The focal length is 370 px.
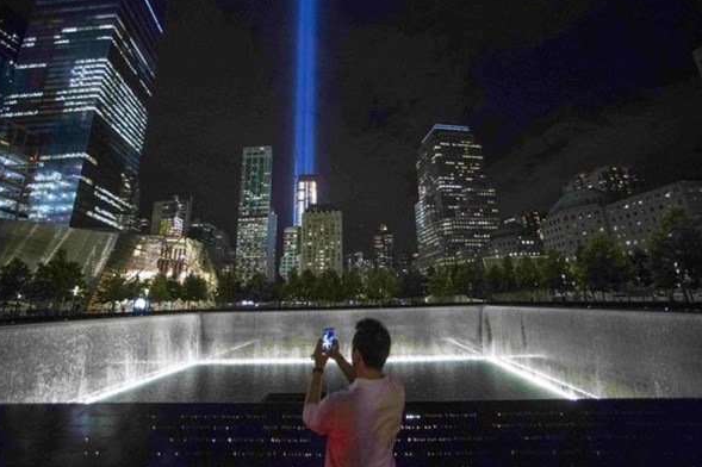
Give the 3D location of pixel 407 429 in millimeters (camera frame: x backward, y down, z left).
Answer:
(-5579, 2952, -842)

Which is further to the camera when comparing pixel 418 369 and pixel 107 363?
pixel 418 369

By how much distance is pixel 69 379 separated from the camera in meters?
20.3

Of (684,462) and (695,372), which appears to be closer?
(684,462)

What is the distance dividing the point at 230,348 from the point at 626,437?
3681 centimetres

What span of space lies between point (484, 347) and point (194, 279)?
58121 millimetres

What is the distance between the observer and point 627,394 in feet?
58.4

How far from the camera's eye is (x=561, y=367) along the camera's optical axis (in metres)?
23.4

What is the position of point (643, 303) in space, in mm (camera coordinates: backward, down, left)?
(-25123, 4740, -19864)

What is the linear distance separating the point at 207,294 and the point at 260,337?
1843 inches

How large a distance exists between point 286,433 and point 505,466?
9.91 ft

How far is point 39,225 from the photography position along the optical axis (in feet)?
190

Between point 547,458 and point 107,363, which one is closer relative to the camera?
point 547,458

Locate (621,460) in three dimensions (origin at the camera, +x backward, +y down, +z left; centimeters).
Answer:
(-484, 295, -352)

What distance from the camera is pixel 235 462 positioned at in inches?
196

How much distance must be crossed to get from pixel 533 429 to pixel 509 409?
537 millimetres

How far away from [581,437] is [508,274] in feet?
223

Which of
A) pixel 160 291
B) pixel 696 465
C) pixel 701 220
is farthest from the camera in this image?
pixel 160 291

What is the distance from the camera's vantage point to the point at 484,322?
1438 inches

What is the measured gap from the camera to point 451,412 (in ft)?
19.4

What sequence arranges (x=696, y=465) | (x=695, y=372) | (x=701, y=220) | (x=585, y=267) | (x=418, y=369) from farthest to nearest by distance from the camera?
(x=585, y=267) > (x=701, y=220) > (x=418, y=369) > (x=695, y=372) > (x=696, y=465)

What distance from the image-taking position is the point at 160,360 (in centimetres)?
3032

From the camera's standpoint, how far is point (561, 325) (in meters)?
23.9
